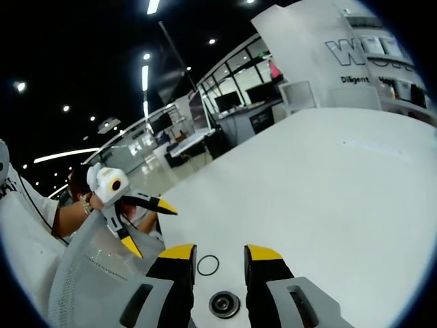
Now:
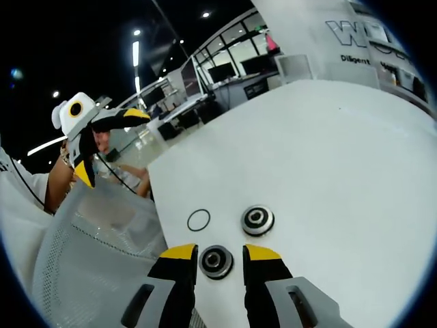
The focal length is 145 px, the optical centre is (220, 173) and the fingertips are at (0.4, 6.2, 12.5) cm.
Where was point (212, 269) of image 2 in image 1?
[221, 311]
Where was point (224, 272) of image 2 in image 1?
[232, 313]
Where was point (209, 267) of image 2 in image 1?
[218, 309]
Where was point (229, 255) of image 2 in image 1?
[236, 300]
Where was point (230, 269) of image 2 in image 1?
[237, 311]
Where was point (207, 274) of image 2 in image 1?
[217, 315]
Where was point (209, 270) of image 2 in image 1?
[218, 311]
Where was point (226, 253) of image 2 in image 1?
[234, 298]
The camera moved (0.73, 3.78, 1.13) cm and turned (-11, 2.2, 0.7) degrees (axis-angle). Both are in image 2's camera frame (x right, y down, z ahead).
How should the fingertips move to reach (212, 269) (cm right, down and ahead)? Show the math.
Match in image 1: (221, 311)
Lens distortion: too large to triangulate
Depth ≈ 14.0 cm
Right of the camera ≈ -1.0 cm
Down from the camera ≈ 11.0 cm
From the fingertips = (right, down, depth) − fingertips = (-1.0, 11.0, 14.0) − (0.4, 6.2, 12.5) = (-1.4, 4.8, 1.5) cm
Between the fingers? no
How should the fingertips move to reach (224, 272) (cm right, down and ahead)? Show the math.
Match in image 1: (232, 313)
Lens distortion: too large to triangulate
Depth ≈ 13.5 cm
Right of the camera ≈ 0.4 cm
Down from the camera ≈ 11.0 cm
From the fingertips = (right, down, depth) − fingertips = (0.4, 11.0, 13.5) − (0.4, 6.2, 12.5) = (0.0, 4.8, 1.0) cm
Between the fingers? no
